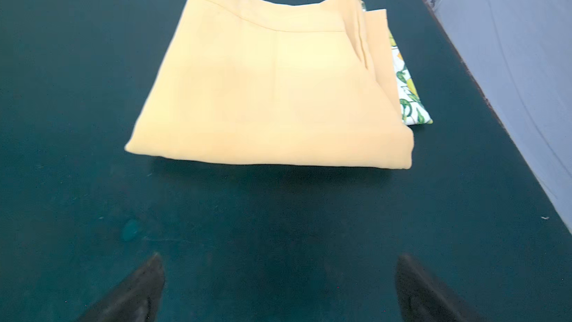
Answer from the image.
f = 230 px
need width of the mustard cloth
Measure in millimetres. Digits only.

240

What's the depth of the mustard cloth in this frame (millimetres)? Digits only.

219

